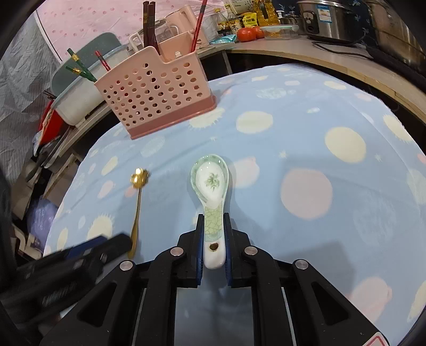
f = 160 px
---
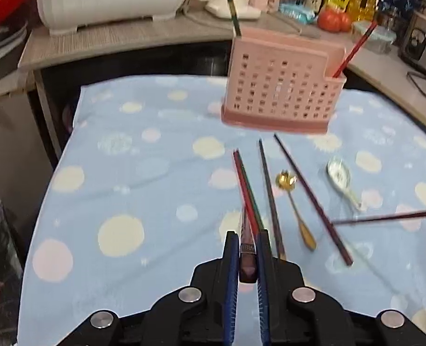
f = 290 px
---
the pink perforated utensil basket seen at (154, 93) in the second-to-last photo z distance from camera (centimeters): 23.1
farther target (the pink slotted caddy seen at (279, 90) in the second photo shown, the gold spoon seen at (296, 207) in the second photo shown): pink slotted caddy
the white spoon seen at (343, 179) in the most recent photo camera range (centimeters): 38.5
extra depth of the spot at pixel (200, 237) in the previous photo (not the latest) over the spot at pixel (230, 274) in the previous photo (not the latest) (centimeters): 2.6
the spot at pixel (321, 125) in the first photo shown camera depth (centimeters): 16.0
